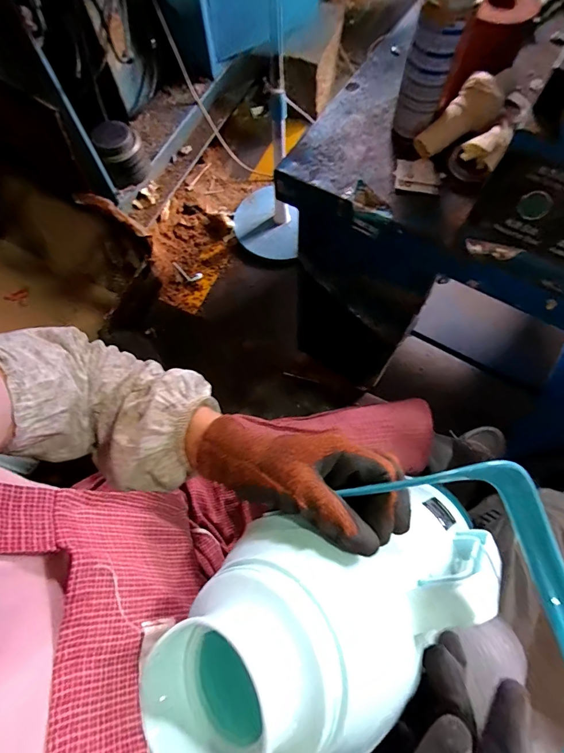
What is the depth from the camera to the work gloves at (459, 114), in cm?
51.7
